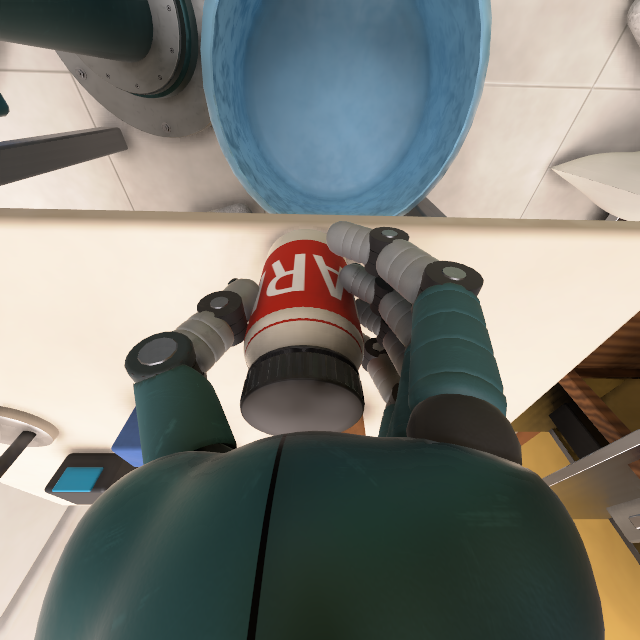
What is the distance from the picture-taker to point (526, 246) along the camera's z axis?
183 mm

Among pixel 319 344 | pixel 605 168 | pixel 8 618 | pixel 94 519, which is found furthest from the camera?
pixel 8 618

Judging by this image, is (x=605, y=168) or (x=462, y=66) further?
(x=605, y=168)

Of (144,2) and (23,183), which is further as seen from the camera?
(23,183)

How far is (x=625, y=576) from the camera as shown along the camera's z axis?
57.93 inches

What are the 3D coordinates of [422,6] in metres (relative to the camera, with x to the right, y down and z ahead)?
(0.240, -0.734, 0.584)

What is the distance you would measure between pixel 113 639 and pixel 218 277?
19.6cm

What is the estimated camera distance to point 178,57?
23.22 inches

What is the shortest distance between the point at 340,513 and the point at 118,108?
1.10m

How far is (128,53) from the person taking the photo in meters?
0.54

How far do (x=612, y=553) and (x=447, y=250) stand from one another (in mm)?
2639

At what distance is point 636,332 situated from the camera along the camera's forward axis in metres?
1.05

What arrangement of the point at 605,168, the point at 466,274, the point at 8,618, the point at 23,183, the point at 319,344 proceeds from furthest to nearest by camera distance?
1. the point at 8,618
2. the point at 23,183
3. the point at 605,168
4. the point at 319,344
5. the point at 466,274

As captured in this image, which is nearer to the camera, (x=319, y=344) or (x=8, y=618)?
(x=319, y=344)

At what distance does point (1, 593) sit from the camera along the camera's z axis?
117.0cm

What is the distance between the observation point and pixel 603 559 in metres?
1.58

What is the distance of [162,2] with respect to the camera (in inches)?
20.99

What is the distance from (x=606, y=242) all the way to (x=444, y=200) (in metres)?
0.89

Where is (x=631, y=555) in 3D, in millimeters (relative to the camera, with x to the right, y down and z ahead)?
(1806, 1365, 1445)

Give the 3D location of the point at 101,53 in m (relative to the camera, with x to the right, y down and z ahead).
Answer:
(-0.429, -0.523, 0.489)

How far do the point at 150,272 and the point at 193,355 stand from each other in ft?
0.46

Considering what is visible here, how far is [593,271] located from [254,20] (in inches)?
35.57

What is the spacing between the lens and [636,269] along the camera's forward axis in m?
0.20
